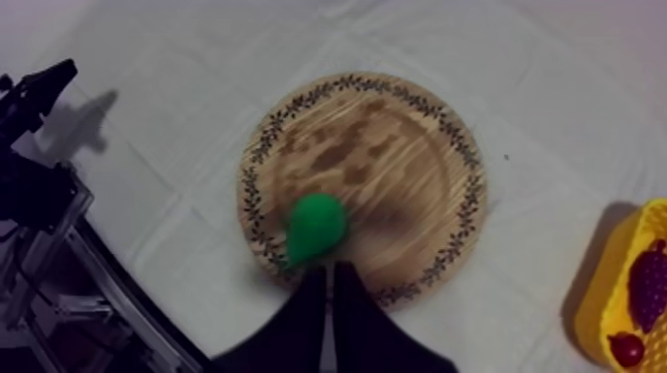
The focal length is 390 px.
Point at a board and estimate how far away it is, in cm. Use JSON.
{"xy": [397, 159], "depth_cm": 47.3}
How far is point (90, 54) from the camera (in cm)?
56.1
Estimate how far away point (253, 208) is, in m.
0.462
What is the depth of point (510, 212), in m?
0.451
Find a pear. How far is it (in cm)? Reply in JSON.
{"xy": [317, 226], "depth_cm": 40.9}
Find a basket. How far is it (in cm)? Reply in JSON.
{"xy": [596, 299], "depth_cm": 36.6}
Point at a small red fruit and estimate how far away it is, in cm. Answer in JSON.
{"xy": [625, 348], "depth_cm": 37.6}
